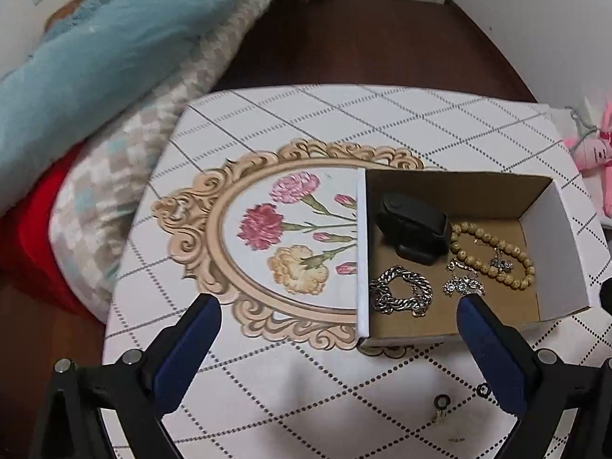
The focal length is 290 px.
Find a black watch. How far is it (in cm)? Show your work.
Location: (412, 228)
Endpoints: (375, 216), (450, 242)
Size in pixels = sqrt((450 - 375)^2 + (242 - 216)^2) = 79 px
Real size: about 6.3 cm
Distance = focal length * real size / size in pixels = 290 * 6.3 / 79 = 23.1 cm
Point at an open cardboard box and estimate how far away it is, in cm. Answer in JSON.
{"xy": [564, 250], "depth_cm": 18.3}
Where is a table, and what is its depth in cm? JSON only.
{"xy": [288, 409], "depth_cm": 18.2}
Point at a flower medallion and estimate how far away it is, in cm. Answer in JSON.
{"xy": [288, 231], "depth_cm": 26.2}
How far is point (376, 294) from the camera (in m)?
0.226
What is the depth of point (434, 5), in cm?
167.5
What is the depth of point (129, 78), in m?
0.304
